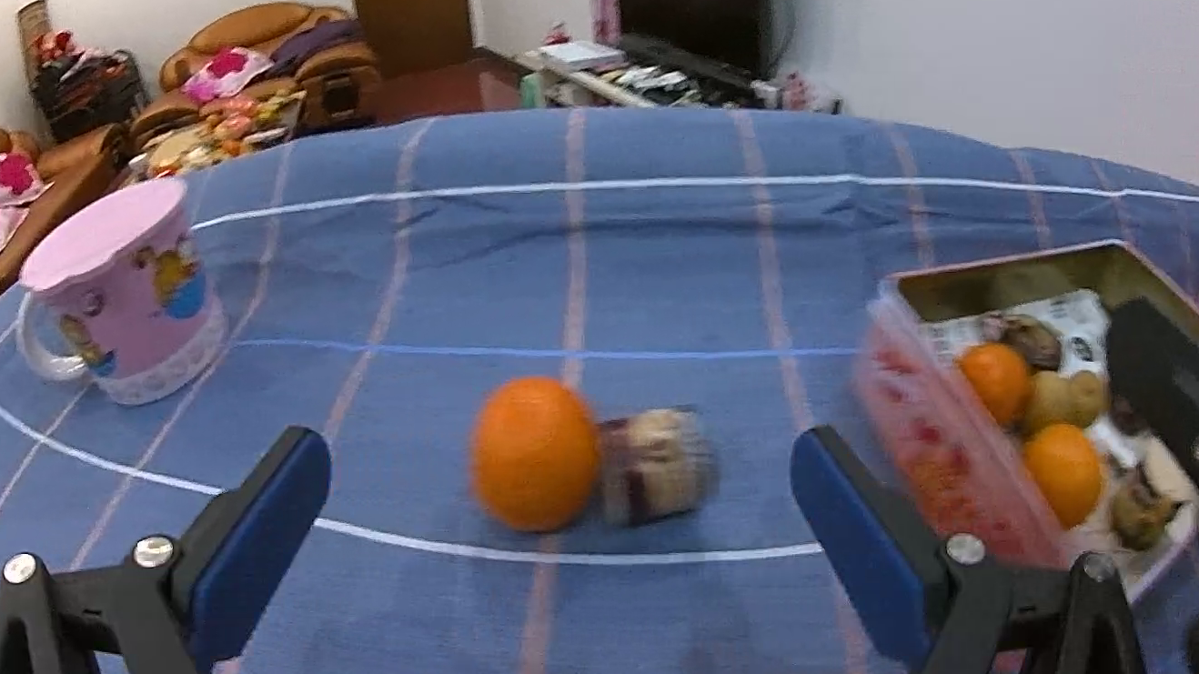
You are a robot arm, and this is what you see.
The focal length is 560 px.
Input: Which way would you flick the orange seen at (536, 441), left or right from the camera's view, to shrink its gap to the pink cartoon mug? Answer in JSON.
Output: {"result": "left"}
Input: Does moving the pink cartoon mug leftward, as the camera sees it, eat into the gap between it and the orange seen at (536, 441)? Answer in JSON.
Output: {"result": "no"}
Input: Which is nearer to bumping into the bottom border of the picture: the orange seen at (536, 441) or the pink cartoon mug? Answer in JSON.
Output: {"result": "the orange"}
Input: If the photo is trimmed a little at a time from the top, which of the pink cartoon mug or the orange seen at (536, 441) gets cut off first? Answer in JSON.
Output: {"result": "the pink cartoon mug"}
